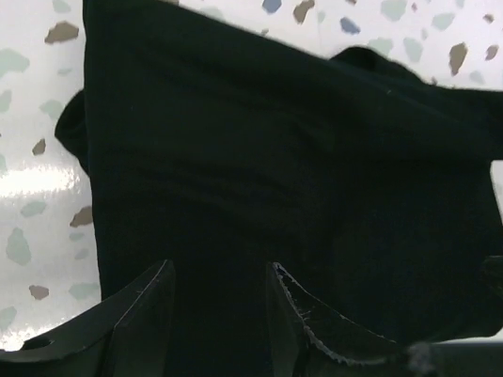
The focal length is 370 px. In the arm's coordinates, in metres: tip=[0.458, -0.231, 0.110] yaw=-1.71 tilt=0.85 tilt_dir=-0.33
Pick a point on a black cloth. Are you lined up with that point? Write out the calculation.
Black cloth: at (236, 152)
Spot straight below the gripper: (204, 253)
Error right in the image ≈ 0.017 m
Error up in the image ≈ 0.053 m
Image right, in the arm's axes = (cos(yaw), sin(yaw)) = (cos(-1.71), sin(-1.71)) = (-0.139, -0.990)
Image up, in the arm's axes = (-sin(yaw), cos(yaw)) = (0.990, -0.139)
Move = error right * image right + error up * image up = 0.017 * (-0.139, -0.990) + 0.053 * (0.990, -0.139) = (0.050, -0.024) m
New position = tip + move = (0.458, -0.231) + (0.050, -0.024) = (0.508, -0.255) m
Length of the move = sqrt(0.050^2 + (-0.024)^2) = 0.055 m
Lined up (within 0.02 m)? 0.055 >= 0.02, so no
